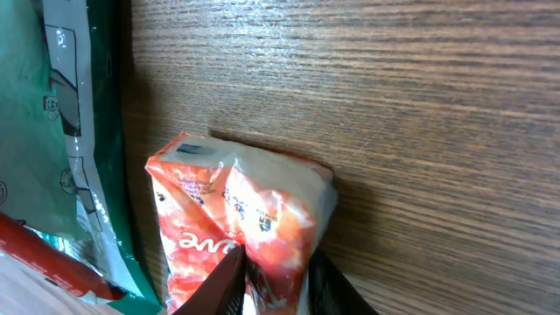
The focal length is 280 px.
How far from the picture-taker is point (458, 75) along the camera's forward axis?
0.06m

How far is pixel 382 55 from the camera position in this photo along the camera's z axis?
6.8cm

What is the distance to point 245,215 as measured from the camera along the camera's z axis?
0.08m

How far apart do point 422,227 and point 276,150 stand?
0.157 ft

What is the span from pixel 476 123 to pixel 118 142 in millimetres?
128

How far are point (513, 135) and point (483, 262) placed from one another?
35mm

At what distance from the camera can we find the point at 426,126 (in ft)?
0.23

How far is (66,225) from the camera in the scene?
0.13m

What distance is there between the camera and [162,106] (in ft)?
0.36

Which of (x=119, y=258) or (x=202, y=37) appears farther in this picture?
(x=119, y=258)

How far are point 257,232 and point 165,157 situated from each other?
0.04 m

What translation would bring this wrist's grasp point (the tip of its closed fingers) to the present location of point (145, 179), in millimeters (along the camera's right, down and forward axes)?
(-60, -24, 36)

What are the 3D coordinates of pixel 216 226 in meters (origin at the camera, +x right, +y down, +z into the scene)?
(-0.021, 0.024, 0.096)

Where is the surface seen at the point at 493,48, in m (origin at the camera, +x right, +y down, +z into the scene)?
(0.045, -0.022, 0.058)

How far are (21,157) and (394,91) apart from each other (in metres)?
0.14

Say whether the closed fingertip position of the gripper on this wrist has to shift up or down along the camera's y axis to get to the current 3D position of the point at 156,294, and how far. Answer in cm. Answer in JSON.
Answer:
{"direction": "down", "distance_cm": 4.5}

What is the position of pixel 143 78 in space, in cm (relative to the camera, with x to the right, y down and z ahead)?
(-5.1, -3.0, 10.8)

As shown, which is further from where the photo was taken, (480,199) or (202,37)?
(202,37)

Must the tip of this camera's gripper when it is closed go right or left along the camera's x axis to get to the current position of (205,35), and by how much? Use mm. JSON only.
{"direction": "left", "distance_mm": 22}

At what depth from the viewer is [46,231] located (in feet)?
0.40

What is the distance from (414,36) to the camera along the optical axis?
0.209 feet

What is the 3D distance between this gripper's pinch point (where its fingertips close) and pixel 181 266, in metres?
0.04

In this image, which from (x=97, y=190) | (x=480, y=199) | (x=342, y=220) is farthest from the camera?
(x=97, y=190)

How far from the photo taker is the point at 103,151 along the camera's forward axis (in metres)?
0.12

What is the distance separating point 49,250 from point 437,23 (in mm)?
162

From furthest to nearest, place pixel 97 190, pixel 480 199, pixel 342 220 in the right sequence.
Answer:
1. pixel 97 190
2. pixel 342 220
3. pixel 480 199
